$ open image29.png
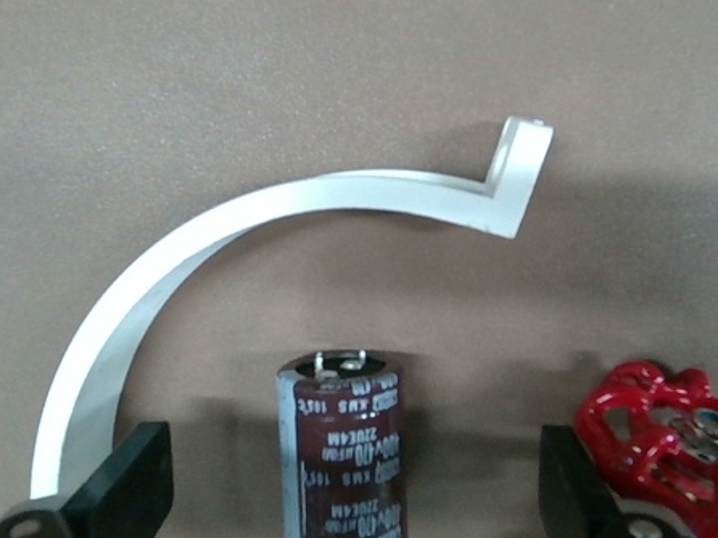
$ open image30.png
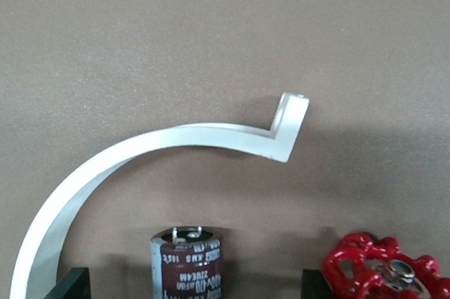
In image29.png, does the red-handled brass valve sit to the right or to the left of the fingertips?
right
